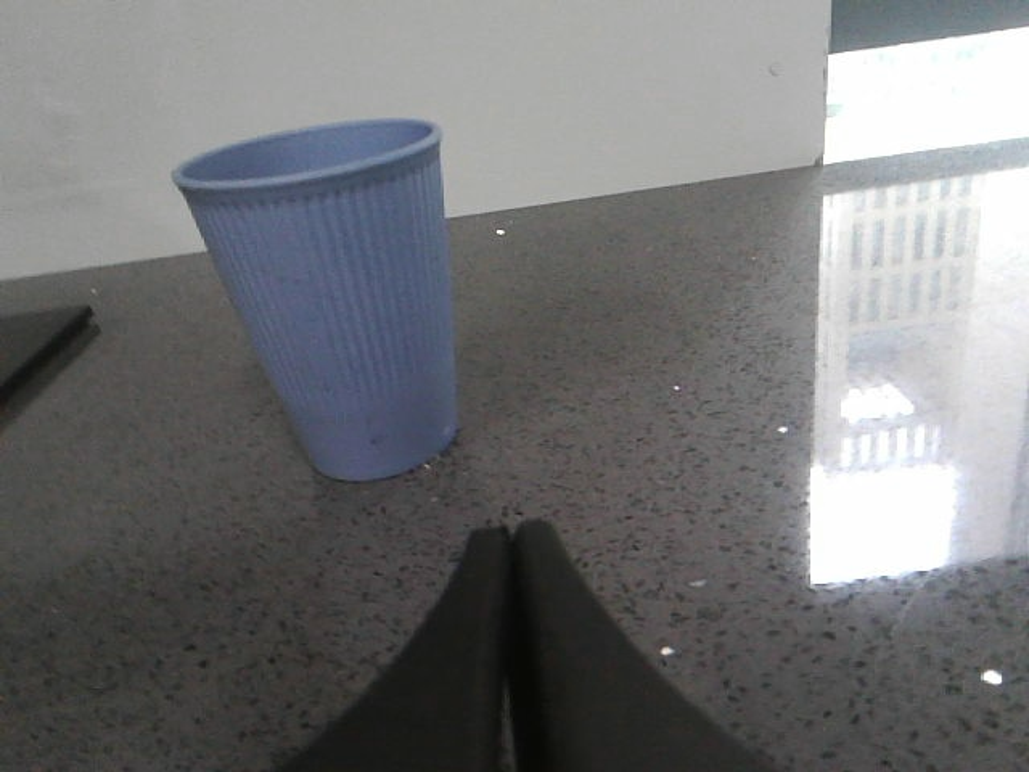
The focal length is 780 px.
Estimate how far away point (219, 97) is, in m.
0.509
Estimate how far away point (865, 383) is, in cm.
28.7
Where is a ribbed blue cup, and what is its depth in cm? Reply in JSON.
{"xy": [323, 225], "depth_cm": 21.9}
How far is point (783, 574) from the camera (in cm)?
20.7
